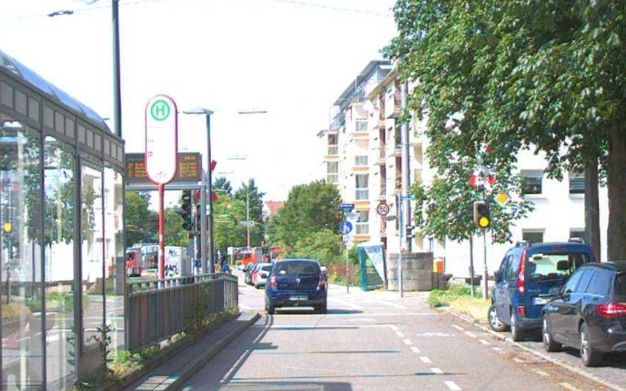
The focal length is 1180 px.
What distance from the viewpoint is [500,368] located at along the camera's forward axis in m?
16.8

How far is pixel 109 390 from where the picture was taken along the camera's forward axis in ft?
38.7

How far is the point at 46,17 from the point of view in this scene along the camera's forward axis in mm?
21040

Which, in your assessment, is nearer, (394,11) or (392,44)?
(394,11)

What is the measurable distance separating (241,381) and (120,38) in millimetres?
4416

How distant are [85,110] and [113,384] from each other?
2.87m

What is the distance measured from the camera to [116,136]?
14970 mm

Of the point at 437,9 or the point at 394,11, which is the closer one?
the point at 394,11

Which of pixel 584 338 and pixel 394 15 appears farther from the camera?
pixel 394 15

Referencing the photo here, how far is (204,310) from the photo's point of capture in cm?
2212

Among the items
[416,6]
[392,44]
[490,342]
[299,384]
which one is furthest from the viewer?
[392,44]

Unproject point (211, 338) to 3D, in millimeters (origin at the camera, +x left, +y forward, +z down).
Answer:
(1845, 21396, 2483)

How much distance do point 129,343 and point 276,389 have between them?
1832 millimetres

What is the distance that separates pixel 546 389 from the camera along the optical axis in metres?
14.2

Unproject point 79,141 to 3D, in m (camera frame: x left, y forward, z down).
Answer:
(2.25, 11.53, -0.50)

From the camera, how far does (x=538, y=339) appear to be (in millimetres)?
22547

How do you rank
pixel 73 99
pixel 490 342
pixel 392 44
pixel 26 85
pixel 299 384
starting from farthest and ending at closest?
pixel 392 44 → pixel 490 342 → pixel 299 384 → pixel 73 99 → pixel 26 85

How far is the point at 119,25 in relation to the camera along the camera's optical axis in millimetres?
15089

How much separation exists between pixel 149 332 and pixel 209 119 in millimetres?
12094

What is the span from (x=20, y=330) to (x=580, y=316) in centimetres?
861

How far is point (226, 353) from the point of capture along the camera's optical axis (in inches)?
764

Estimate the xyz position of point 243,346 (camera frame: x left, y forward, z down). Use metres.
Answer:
(1.25, 21.02, 2.58)

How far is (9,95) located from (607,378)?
30.9 ft
